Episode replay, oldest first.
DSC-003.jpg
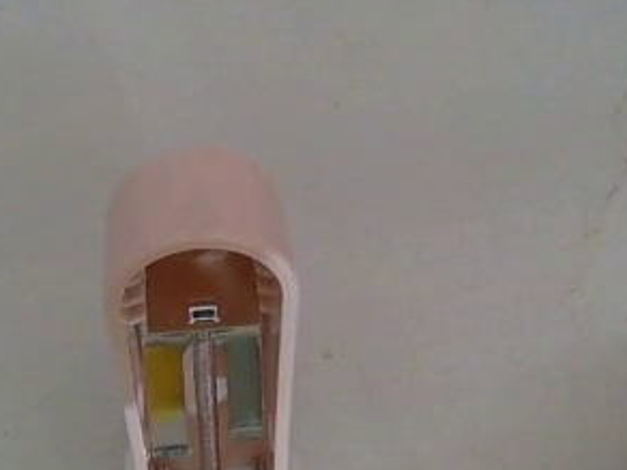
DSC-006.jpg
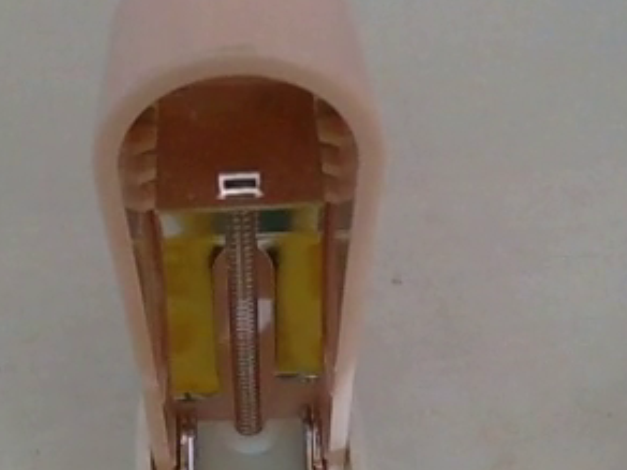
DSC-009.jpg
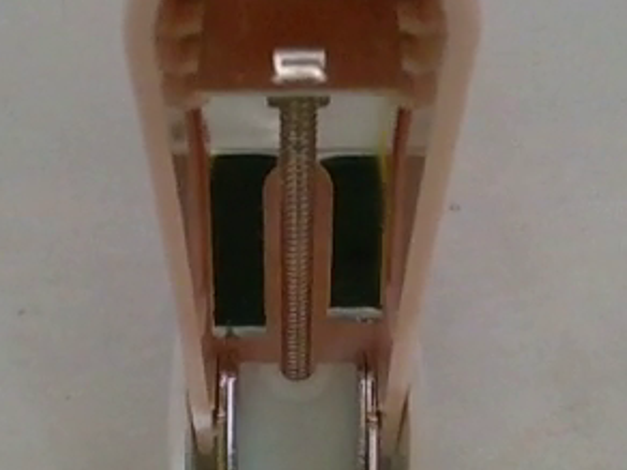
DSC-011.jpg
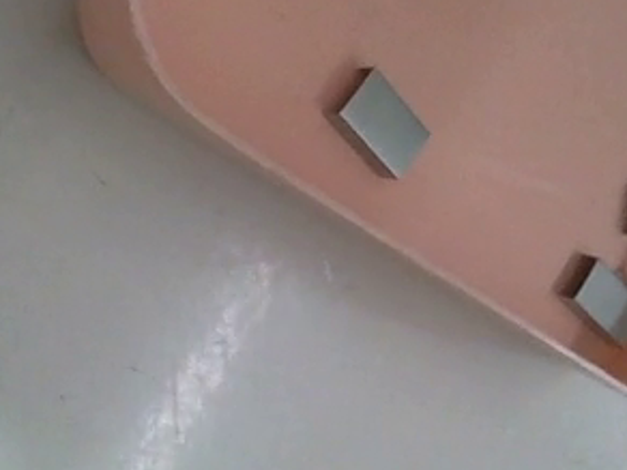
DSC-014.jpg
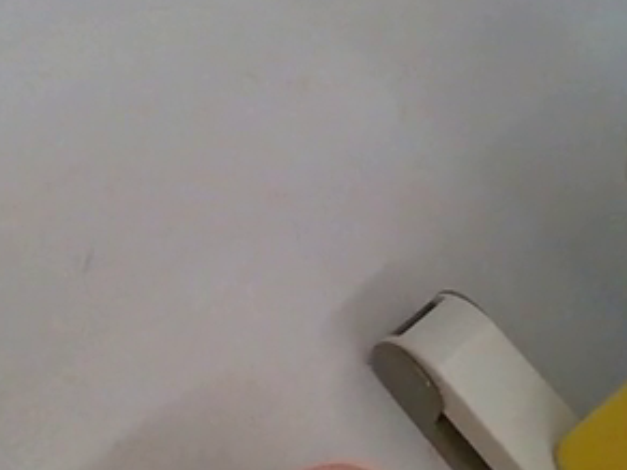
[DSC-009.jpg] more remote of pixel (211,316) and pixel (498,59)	Pixel (498,59).
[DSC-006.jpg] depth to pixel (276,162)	7 cm.
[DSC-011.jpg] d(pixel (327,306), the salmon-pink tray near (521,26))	8 cm.
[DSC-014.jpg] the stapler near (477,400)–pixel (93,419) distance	10 cm.
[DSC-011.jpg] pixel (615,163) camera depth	22 cm.
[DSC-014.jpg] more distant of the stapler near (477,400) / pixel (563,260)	Pixel (563,260).
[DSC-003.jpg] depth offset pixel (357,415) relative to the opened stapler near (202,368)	4 cm.
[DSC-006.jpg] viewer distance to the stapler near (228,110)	7 cm.
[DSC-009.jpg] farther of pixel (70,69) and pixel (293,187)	Pixel (70,69).
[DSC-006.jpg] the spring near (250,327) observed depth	9 cm.
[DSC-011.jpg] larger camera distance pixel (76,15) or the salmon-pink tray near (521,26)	The salmon-pink tray near (521,26).
